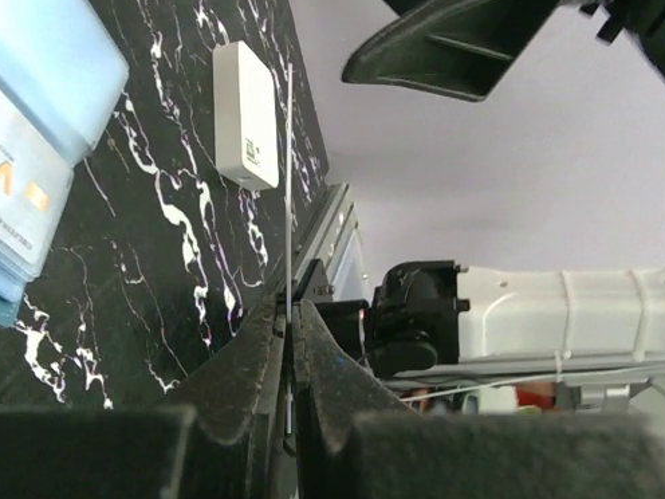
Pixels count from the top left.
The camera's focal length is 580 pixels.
How far into the scene is point 132,47, counting from the camera? Reply in plain English. Its depth is about 330 millimetres.
Camera distance of point 211,393? Reply in plain English. Looks like 82 millimetres.
If you measured from the camera, would point 444,57 or point 196,268 be closer? Reply in plain English. Point 444,57, it seems.
From the camera, how far is point 337,209? Reply in plain English. 741 millimetres.
need distance point 437,138 to point 211,393
Reply in plain English. About 675 millimetres.
